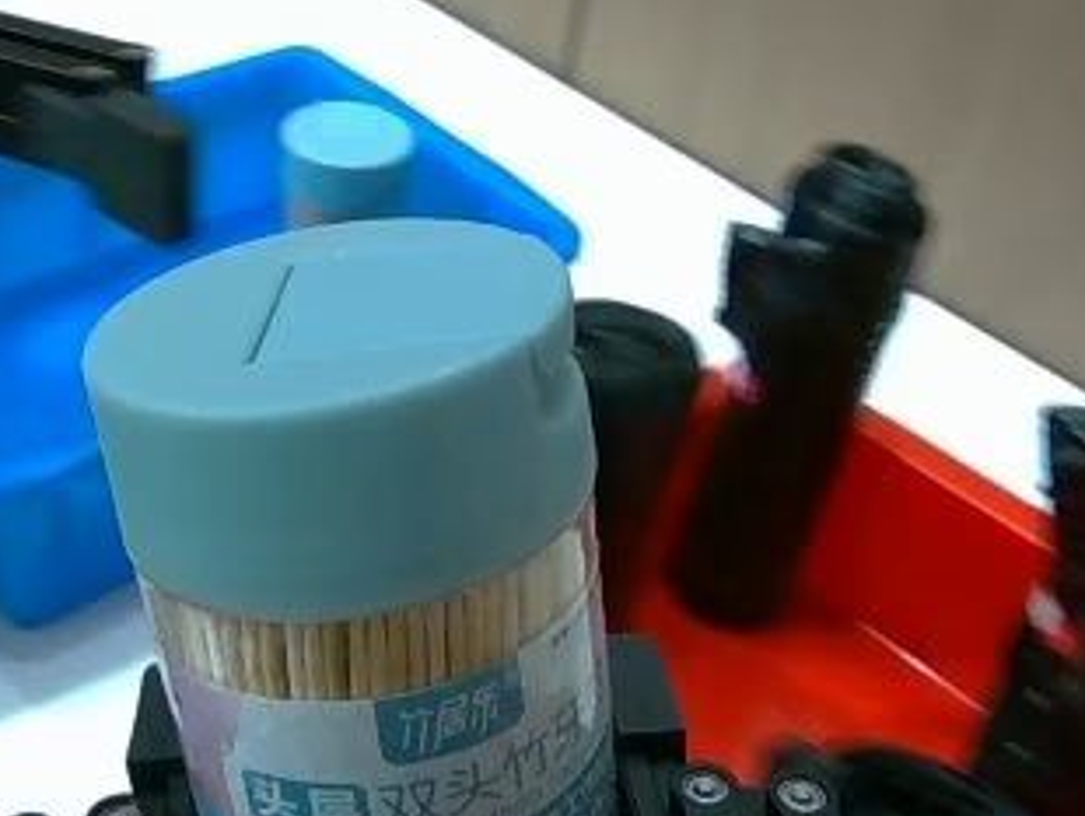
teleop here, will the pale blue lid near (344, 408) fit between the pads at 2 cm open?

no

